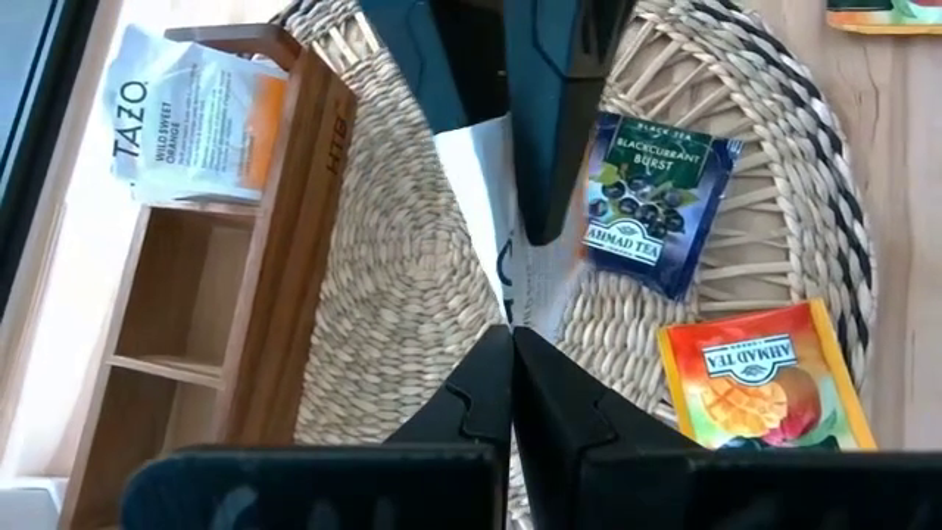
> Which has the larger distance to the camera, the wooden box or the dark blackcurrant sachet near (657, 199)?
wooden box
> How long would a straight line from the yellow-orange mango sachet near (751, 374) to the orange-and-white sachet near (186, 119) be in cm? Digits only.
25.9
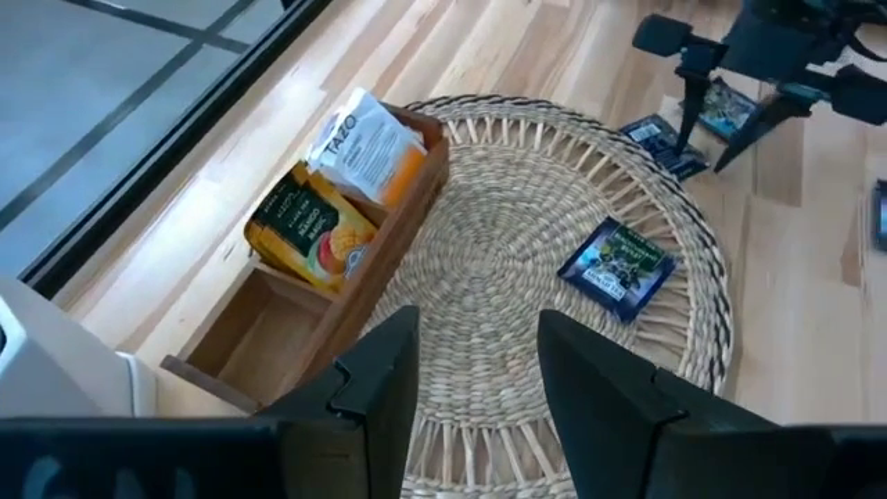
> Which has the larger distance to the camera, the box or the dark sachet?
dark sachet
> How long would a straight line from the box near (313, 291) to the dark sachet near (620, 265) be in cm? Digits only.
22.2
